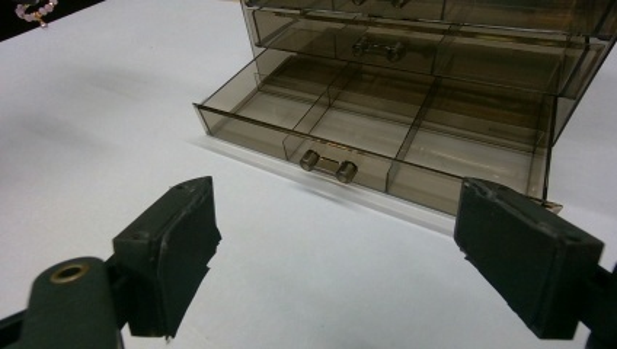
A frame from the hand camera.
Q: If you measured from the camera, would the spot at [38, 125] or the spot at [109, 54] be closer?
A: the spot at [38, 125]
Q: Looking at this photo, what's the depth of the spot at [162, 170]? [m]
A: 0.229 meters
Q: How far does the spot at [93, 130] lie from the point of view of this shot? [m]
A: 0.276 meters
